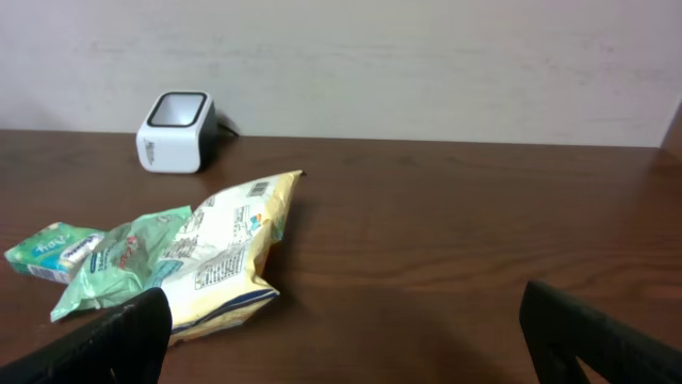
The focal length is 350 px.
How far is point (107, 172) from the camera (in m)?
0.498
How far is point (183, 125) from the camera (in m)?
0.484
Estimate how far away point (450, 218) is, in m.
0.411
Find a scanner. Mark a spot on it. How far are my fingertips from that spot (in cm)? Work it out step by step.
Where the fingertips would meet: at (337, 317), depth ~ 9.5 cm
Scanner: at (175, 130), depth ~ 47.4 cm
Ahead = object depth - fingertip depth = 47.4 - 9.5 = 37.9 cm
Right of the fingertips ~ -22.3 cm
Down from the fingertips ~ -11.7 cm
Straight-line distance = sqrt(ahead**2 + right**2 + down**2) = sqrt(37.9**2 + (-22.3)**2 + (-11.7)**2) = 45.5 cm
